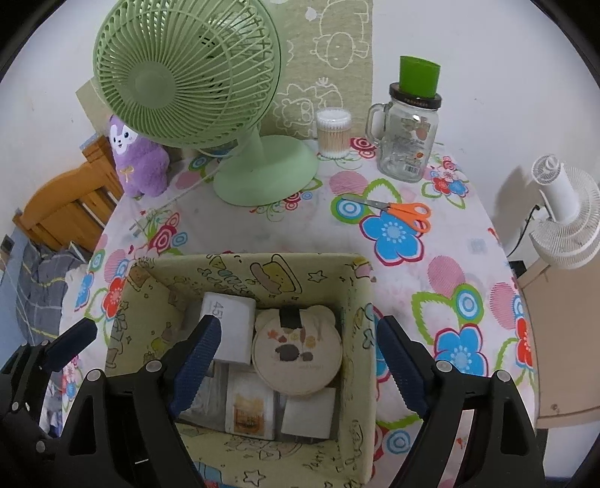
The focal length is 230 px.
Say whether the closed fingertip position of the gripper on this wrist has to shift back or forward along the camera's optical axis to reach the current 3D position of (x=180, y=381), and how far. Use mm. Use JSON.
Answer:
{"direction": "back", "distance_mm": 62}

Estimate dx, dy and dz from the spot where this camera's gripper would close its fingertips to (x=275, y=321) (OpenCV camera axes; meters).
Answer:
(-0.020, 0.018, 0.062)

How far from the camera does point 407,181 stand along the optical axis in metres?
0.313

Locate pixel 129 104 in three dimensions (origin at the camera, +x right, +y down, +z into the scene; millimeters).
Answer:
(-170, -153, 147)

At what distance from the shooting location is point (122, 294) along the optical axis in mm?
153

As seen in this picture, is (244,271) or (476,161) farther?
(476,161)

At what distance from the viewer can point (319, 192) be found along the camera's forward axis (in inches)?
12.59

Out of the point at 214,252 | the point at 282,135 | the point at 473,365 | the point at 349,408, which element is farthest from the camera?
the point at 282,135

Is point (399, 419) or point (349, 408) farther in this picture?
point (399, 419)

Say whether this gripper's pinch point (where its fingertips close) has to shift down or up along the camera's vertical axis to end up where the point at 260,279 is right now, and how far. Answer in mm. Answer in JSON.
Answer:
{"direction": "up", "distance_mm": 20}

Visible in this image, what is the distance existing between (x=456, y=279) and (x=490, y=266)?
66mm

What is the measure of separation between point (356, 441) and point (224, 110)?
26.3cm

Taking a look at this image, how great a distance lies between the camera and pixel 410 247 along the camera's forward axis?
0.840ft

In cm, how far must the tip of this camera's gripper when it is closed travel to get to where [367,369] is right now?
4.8

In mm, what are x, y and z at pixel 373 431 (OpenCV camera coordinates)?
(41, 96, 95)

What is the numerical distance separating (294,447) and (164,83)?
31.0 cm

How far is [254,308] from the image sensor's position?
0.190 metres

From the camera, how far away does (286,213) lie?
1.002 feet

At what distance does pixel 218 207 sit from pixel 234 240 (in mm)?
75

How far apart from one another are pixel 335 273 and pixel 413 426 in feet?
0.564

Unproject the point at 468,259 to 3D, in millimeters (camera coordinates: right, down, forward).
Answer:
(218, 3, 238)

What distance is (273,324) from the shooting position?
0.189 metres

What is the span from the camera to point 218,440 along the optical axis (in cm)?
13.4

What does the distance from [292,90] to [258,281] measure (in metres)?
0.342

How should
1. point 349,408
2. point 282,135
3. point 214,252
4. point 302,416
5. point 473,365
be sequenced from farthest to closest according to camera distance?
1. point 282,135
2. point 214,252
3. point 473,365
4. point 302,416
5. point 349,408

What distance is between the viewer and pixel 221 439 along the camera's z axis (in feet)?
0.455
